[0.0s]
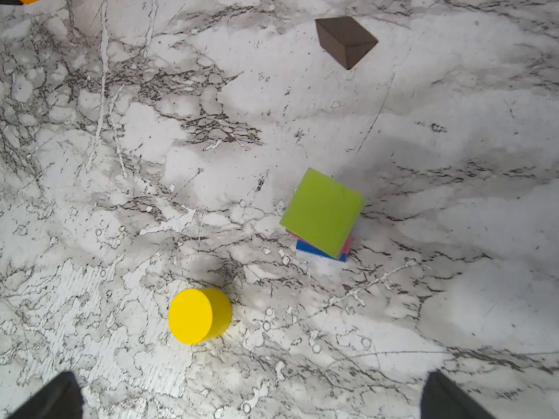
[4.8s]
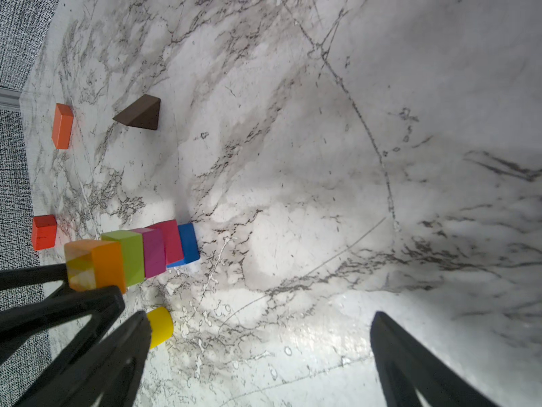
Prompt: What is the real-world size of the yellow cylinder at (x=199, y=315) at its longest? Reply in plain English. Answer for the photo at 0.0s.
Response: 4.0 centimetres.

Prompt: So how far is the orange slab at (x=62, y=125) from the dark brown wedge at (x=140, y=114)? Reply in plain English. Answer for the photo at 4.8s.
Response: It's about 24.6 centimetres.

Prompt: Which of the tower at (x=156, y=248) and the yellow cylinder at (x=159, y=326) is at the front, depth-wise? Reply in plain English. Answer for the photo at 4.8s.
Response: The tower.

